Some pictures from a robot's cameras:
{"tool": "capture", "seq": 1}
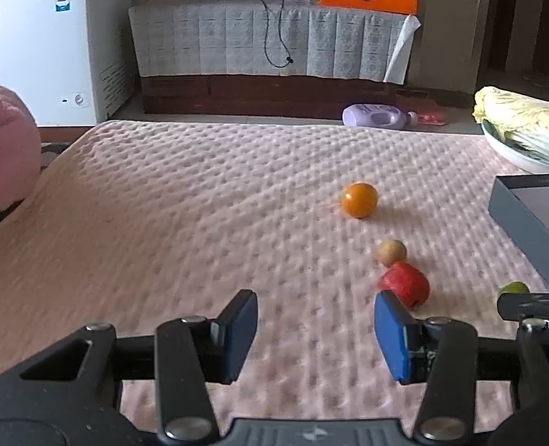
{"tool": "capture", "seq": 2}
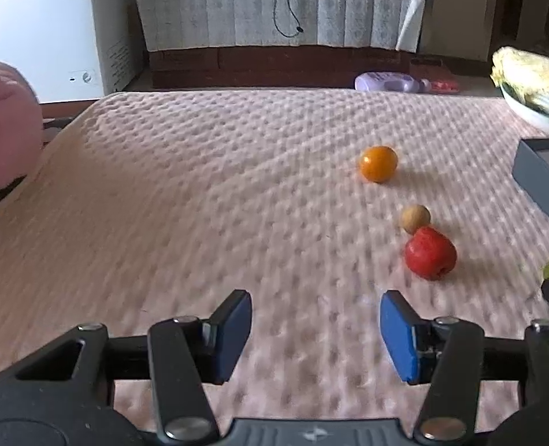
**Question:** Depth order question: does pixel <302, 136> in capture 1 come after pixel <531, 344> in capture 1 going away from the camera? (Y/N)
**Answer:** Y.

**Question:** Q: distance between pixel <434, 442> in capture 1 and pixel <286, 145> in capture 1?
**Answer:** Somewhere around 19.6 in.

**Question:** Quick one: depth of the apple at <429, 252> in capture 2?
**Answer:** The apple at <429, 252> in capture 2 sits about 10.7 in away.

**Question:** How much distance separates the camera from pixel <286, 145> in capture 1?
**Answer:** It's about 21.1 in away.

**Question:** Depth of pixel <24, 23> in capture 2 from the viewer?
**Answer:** I'd estimate 56.8 in.

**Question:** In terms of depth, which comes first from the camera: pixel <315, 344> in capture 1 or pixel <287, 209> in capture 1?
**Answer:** Should be pixel <315, 344> in capture 1.

